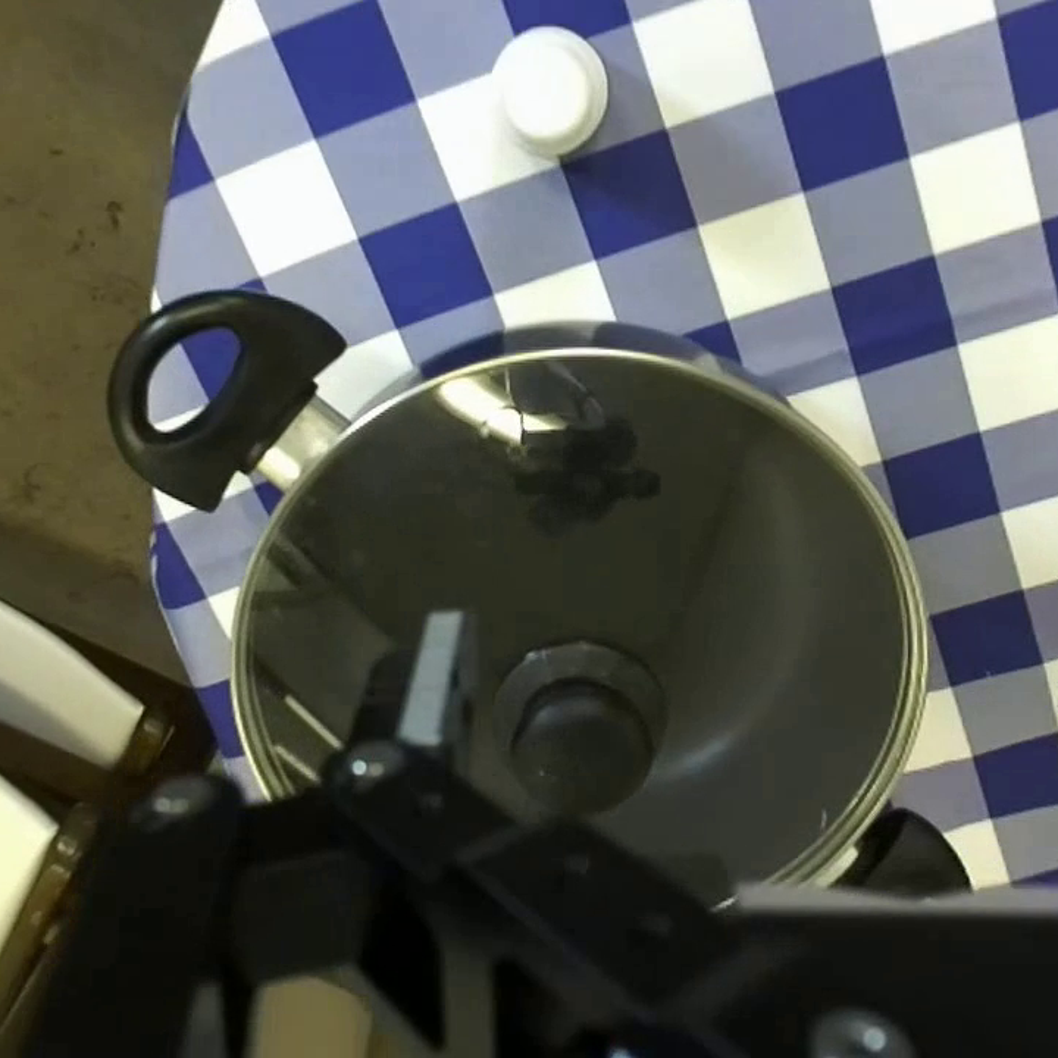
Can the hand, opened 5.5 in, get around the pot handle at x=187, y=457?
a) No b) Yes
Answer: b) Yes
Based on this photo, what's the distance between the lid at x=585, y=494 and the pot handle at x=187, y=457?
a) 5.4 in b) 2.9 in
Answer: a) 5.4 in
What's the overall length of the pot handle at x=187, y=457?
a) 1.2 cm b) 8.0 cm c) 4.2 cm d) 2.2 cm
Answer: b) 8.0 cm
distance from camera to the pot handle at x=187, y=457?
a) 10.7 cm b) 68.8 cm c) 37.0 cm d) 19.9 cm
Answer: c) 37.0 cm
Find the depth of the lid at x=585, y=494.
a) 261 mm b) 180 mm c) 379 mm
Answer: c) 379 mm
